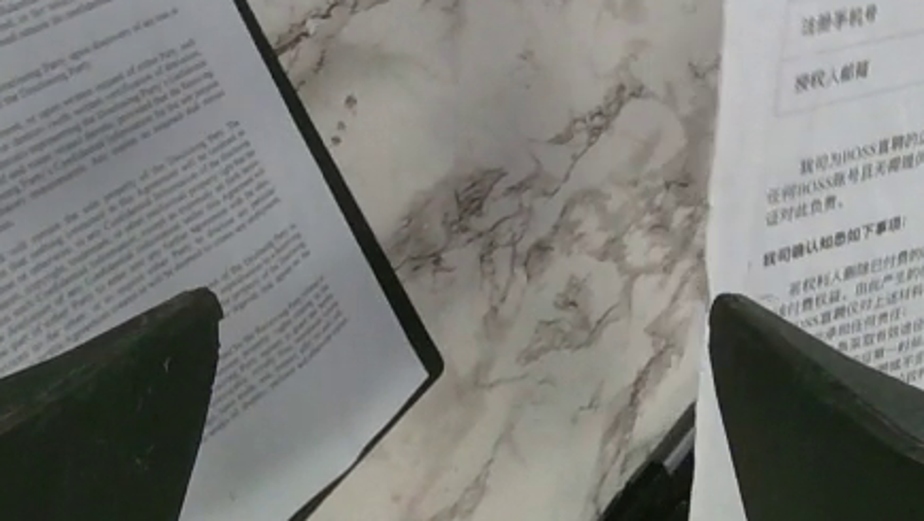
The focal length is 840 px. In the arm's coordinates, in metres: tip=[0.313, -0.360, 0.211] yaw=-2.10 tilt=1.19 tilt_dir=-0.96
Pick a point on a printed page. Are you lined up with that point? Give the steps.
Printed page: at (60, 145)
Going straight down, the gripper lands at: (72, 316)
Error right in the picture ~ -0.008 m
Error up in the picture ~ 0.058 m
Picture right, in the arm's axes = (cos(yaw), sin(yaw)) = (cos(-2.10), sin(-2.10)) = (-0.505, -0.863)
Picture up, in the arm's axes = (-sin(yaw), cos(yaw)) = (0.863, -0.505)
Move = error right * picture right + error up * picture up = -0.008 * (-0.505, -0.863) + 0.058 * (0.863, -0.505) = (0.054, -0.022) m
Target = tip + move = (0.313, -0.360) + (0.054, -0.022) = (0.367, -0.382) m
Length of the move = sqrt(0.054**2 + (-0.022)**2) = 0.058 m
Lined up (within 0.02 m)? 0.058 >= 0.02, so no
